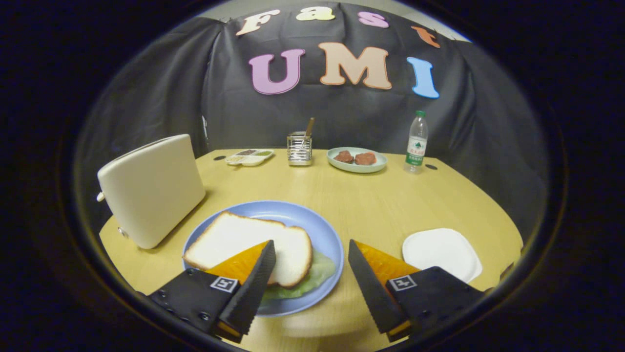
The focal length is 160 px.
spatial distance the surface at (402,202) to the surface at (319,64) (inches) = 32
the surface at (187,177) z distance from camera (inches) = 10
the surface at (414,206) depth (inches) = 12
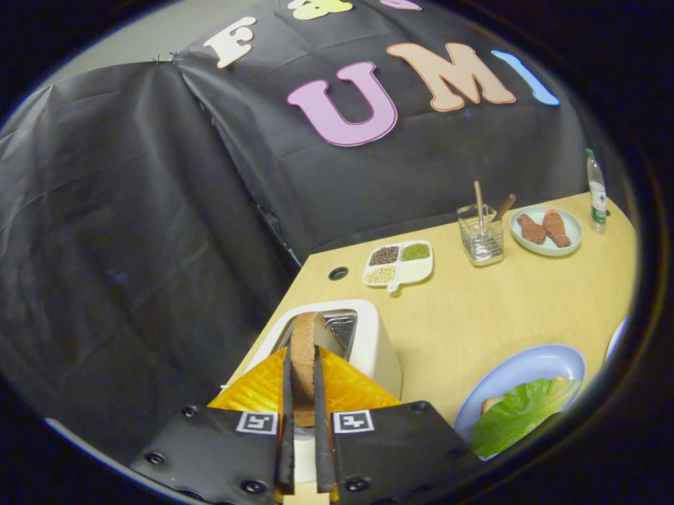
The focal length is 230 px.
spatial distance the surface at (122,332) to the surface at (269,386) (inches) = 24
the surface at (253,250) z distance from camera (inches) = 32
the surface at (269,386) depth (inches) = 3
